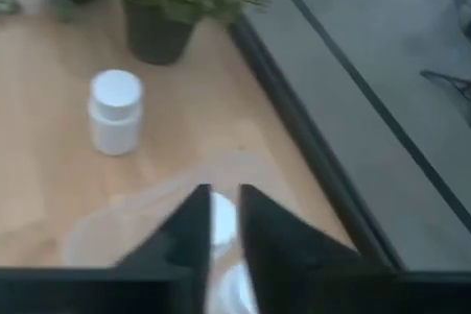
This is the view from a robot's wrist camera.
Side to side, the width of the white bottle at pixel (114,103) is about 4.0cm.
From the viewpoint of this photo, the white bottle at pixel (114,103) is 24.5cm away.
